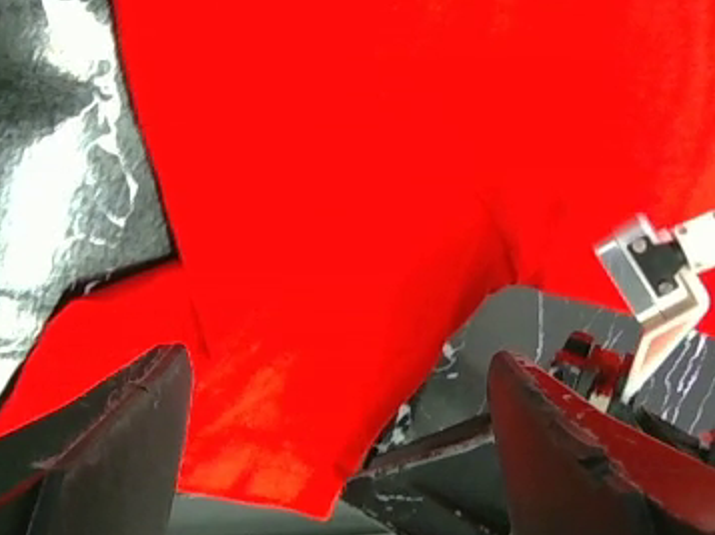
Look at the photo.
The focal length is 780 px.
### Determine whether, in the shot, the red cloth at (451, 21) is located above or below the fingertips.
above

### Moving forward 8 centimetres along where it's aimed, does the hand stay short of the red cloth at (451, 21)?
yes

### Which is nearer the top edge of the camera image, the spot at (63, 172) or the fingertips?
the spot at (63, 172)

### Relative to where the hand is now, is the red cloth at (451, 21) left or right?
right

